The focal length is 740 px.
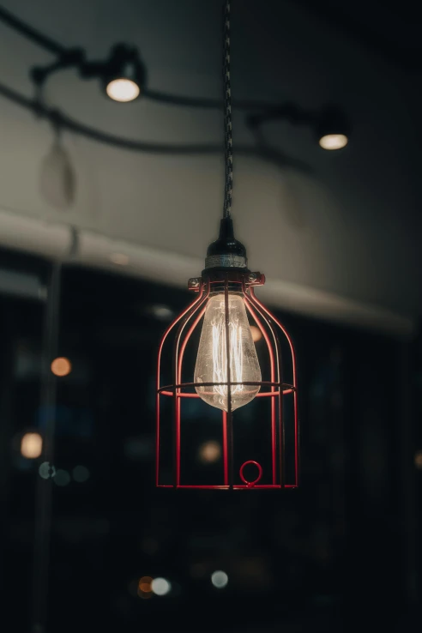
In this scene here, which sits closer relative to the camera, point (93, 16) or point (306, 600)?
point (93, 16)

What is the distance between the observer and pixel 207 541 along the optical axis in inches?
96.2

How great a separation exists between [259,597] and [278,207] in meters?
1.43

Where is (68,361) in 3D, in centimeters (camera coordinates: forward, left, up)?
(213, 41, -13)

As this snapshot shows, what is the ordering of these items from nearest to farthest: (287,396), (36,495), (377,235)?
(36,495)
(287,396)
(377,235)

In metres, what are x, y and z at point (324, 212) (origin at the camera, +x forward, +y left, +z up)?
(3.04, -0.47, 0.43)

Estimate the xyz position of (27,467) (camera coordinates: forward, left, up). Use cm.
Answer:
(200, 50, -41)

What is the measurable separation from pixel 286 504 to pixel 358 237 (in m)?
1.19

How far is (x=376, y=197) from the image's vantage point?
3.35 m

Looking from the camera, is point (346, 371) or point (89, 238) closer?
point (89, 238)

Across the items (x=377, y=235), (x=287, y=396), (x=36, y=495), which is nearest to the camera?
(x=36, y=495)

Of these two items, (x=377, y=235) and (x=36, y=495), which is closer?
(x=36, y=495)

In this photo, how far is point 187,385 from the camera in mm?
1151

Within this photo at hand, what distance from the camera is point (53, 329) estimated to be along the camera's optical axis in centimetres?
210

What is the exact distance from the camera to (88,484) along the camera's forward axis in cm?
214

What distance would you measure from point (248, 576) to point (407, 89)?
2.44 metres

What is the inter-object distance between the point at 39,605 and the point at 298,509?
1.15 m

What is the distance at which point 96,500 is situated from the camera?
2.16 meters

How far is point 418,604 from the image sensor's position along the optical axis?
3146 millimetres

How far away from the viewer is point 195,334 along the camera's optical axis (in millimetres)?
2550

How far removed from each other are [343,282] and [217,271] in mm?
1967

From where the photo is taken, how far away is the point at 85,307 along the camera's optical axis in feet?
7.17

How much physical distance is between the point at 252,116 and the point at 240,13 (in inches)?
15.7
